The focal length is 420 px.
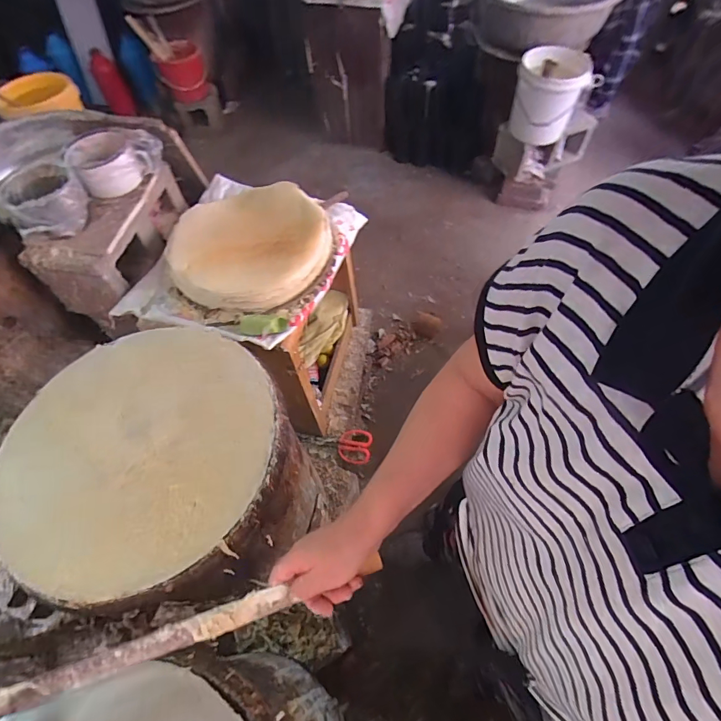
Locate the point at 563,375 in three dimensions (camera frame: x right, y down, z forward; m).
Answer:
(0.123, 0.009, 0.254)

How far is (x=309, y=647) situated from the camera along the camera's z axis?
85.3 centimetres

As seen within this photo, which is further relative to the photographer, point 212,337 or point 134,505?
point 212,337

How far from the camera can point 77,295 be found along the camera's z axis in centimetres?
101.3

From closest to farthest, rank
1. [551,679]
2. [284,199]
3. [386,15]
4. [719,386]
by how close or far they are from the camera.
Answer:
[719,386], [551,679], [284,199], [386,15]

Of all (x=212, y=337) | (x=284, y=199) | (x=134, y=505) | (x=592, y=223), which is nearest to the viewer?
(x=592, y=223)

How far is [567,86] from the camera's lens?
5.105 feet

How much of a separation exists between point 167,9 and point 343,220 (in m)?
2.038

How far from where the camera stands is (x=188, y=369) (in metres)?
0.624

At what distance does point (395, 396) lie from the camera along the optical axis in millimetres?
1547

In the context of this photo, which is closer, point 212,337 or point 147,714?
point 147,714

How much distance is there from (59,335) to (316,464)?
0.749m

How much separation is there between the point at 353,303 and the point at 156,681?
1.183 metres

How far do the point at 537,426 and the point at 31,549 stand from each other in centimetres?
57.0

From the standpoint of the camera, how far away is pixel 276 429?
0.573m

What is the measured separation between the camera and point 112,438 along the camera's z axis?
565 millimetres

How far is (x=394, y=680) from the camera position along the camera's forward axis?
1088 mm

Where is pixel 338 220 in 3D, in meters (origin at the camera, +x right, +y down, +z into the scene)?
(-0.058, -0.359, 1.079)

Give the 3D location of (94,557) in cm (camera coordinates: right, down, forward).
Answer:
(-30.8, 22.8, 48.6)

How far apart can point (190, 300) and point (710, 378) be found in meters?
0.950

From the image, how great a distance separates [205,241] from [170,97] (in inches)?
72.82

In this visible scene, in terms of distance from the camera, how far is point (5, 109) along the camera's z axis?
142.2 cm
